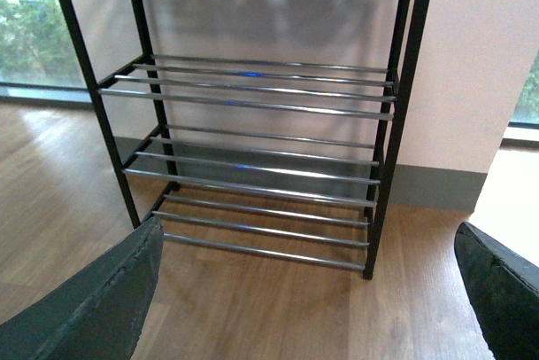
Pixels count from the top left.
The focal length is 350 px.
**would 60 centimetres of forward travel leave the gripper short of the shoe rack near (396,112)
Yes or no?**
no

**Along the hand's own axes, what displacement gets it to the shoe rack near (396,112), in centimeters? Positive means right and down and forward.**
15.2, 13.0, 38.1

